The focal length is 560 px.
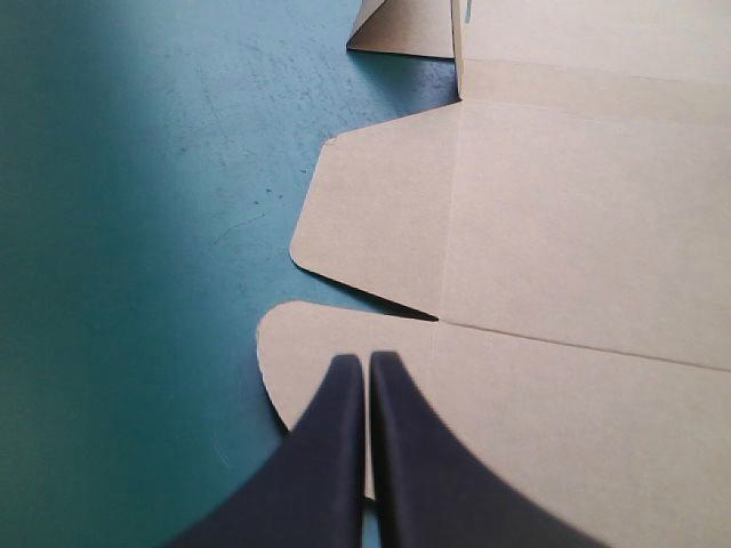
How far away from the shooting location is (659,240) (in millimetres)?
356

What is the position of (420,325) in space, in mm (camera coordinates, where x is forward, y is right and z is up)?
(316, 33, -45)

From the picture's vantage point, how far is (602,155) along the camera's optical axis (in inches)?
16.04

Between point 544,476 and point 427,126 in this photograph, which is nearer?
point 544,476

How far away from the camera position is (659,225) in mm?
363

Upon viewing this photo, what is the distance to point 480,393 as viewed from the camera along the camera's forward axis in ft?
0.952

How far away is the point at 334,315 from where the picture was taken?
1.053ft

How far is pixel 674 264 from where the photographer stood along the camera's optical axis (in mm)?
343

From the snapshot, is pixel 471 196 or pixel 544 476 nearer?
pixel 544 476

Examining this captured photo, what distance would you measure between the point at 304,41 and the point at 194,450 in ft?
1.220

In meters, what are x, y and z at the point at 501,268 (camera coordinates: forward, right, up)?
(0.342, 0.085, -0.014)

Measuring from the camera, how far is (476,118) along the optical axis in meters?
0.437

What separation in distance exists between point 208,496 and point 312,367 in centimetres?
7.7

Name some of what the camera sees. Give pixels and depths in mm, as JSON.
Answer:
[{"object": "cover", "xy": [377, 211], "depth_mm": 374}]

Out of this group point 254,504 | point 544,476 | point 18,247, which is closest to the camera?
point 254,504

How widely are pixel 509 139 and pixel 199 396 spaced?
0.281m

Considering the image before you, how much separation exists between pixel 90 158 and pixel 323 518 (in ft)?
1.330

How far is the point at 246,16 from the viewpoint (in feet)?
1.770
